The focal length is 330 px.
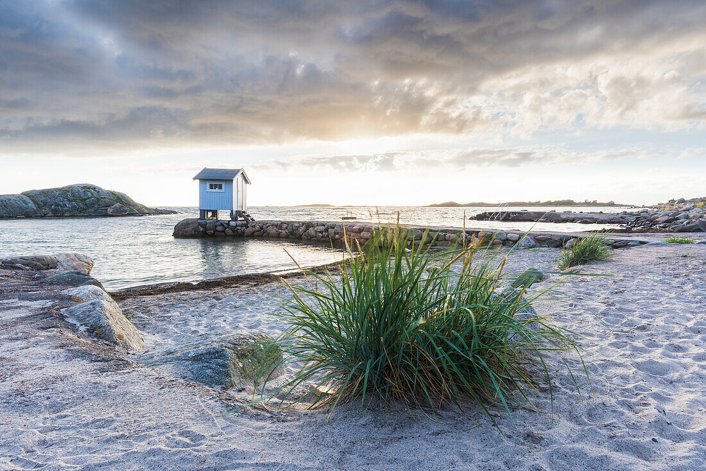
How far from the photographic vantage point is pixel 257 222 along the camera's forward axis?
80.1ft

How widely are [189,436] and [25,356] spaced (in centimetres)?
206

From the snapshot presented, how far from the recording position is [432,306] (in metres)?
2.12

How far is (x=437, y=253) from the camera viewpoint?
233 centimetres

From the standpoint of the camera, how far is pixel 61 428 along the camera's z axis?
6.01ft

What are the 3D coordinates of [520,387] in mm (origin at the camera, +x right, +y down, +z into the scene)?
(1142, 1032, 2256)

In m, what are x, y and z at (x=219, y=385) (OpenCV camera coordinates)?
(-1.03, 1.16, 2.55)

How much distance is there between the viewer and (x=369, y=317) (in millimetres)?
2051

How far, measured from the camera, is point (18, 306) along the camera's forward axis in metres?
4.23

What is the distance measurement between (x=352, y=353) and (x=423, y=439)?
618 millimetres

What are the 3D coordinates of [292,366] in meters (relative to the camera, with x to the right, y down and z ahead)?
(-0.62, 1.34, 3.41)

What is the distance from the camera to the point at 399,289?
2020mm

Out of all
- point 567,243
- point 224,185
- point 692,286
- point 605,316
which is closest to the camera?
point 605,316

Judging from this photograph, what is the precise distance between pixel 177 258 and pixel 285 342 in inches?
449

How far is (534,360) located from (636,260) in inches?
255

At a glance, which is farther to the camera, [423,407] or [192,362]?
[192,362]

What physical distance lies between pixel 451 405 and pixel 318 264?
966 cm

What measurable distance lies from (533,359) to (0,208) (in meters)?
59.6

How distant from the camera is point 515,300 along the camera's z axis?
237 cm

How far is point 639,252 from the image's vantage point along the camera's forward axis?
26.5 ft

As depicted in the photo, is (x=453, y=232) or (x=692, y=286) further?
(x=453, y=232)

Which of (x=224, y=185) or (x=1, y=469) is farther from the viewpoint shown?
(x=224, y=185)

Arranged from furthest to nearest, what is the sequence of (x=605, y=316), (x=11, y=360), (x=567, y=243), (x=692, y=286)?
1. (x=567, y=243)
2. (x=692, y=286)
3. (x=605, y=316)
4. (x=11, y=360)
